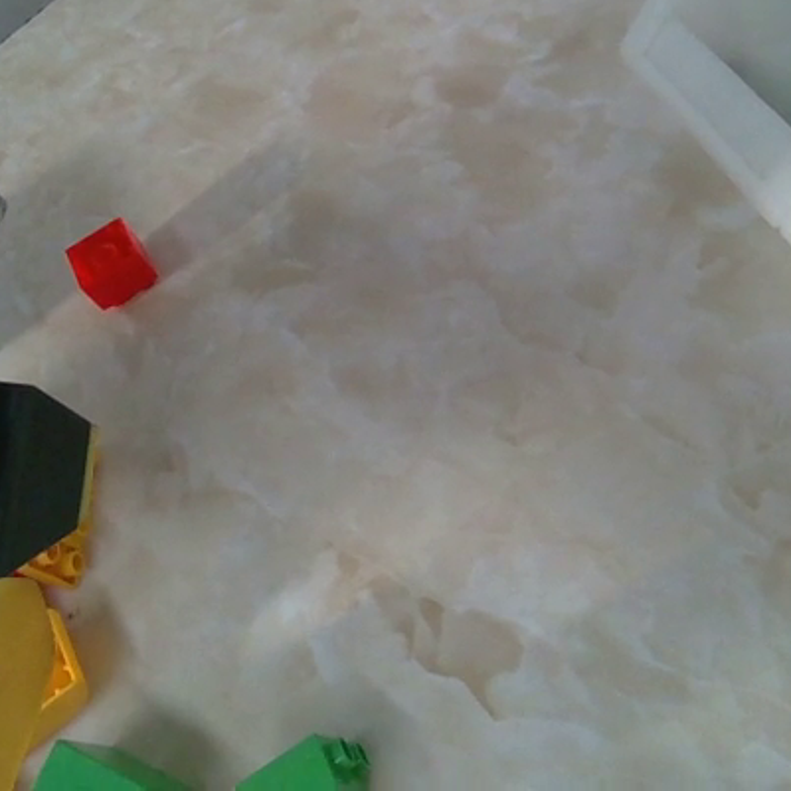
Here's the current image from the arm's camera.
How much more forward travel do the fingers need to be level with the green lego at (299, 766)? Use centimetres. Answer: 7.8 cm
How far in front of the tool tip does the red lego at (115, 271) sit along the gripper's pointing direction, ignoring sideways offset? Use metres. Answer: 0.274 m
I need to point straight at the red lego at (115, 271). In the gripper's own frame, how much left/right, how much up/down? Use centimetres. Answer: left by 14.6 cm, then down by 6.5 cm
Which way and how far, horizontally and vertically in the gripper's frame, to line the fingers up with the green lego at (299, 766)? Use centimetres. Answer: left by 3.7 cm, then down by 14.1 cm
